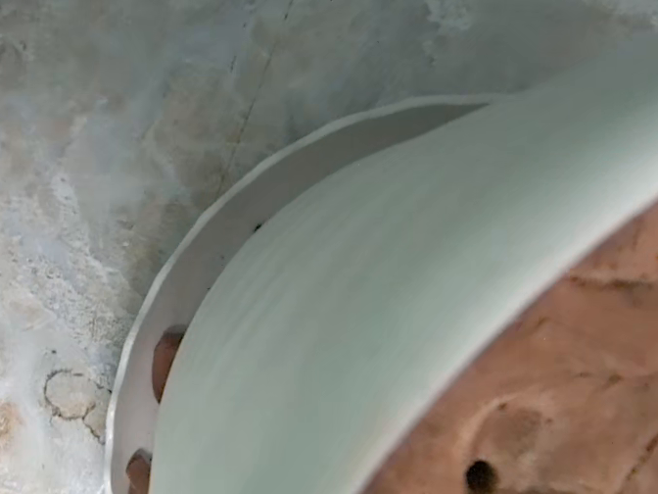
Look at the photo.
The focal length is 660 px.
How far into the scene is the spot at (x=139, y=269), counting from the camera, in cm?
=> 21.7 cm
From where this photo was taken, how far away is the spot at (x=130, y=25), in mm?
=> 213 mm
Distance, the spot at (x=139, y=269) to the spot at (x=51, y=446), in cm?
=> 6.8 cm
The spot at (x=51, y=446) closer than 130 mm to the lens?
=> nope
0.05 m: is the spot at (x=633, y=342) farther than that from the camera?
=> yep
